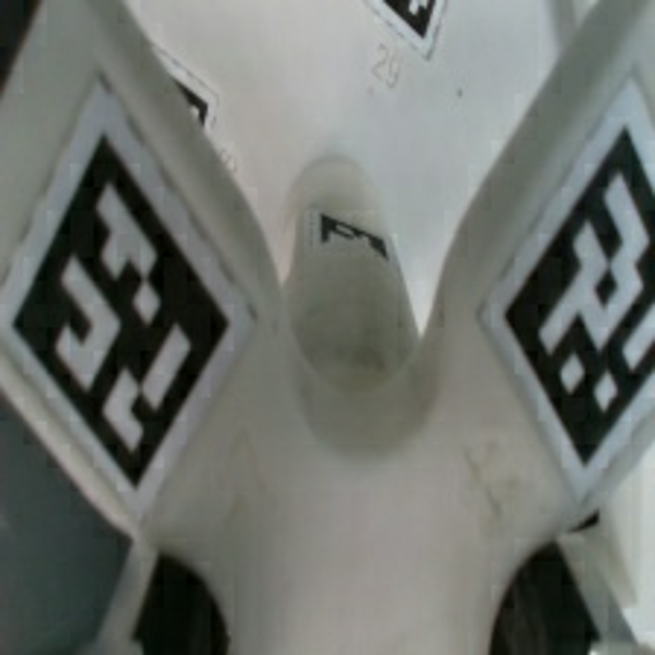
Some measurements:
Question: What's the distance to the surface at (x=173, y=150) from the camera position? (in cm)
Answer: 5.6

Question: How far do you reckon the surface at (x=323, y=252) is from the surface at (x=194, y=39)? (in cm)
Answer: 7.3

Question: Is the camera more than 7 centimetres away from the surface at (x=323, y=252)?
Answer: yes

